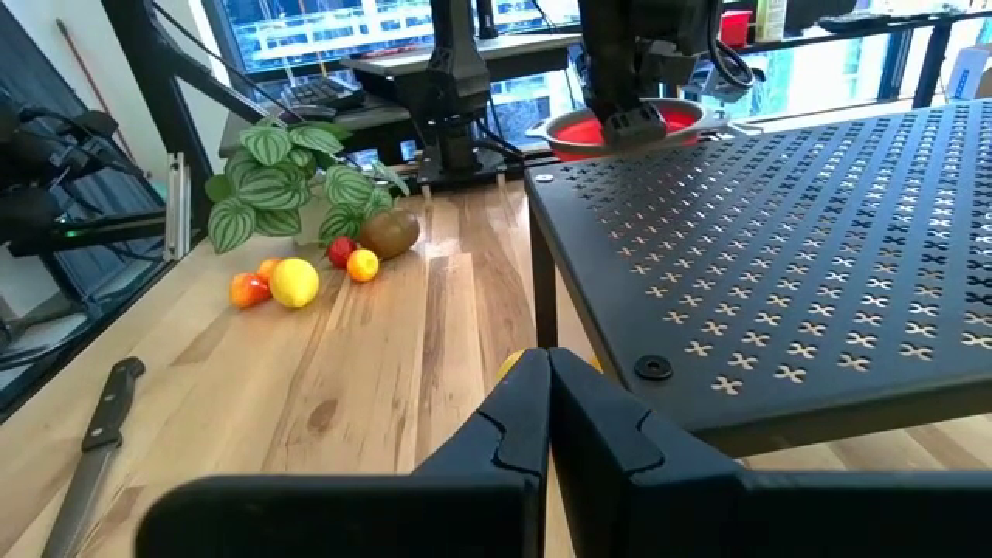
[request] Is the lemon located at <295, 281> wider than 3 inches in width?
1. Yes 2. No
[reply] 2.
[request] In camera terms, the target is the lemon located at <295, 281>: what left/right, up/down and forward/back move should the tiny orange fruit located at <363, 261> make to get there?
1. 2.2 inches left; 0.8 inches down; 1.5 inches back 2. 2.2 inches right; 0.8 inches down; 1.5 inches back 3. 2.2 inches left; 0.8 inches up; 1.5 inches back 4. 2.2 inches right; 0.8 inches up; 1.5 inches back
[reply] 1.
